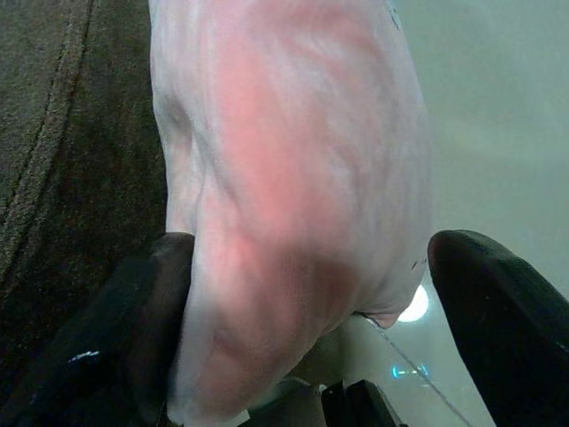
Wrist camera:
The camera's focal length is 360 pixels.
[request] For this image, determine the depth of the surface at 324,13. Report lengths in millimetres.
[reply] 84 millimetres
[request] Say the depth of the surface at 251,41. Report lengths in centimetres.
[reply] 7.8 centimetres
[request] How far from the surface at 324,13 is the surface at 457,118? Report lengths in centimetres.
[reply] 42.2 centimetres
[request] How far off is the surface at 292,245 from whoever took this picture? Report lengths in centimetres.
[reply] 7.5 centimetres
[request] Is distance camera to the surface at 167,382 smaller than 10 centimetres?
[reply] Yep
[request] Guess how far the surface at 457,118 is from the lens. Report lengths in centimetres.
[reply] 44.7 centimetres
